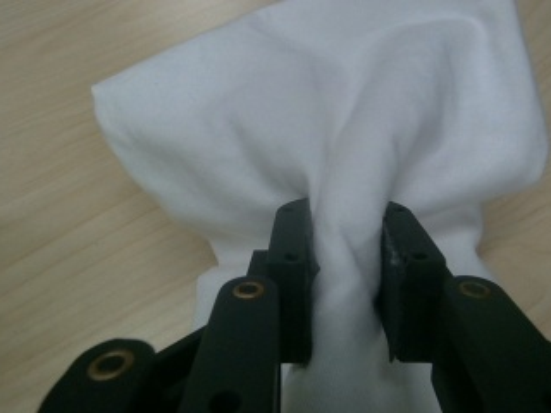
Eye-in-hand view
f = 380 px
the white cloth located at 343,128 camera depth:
4.6 inches
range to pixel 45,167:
7.5 inches
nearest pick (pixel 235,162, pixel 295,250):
Pixel 295,250
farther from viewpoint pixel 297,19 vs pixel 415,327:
Pixel 297,19
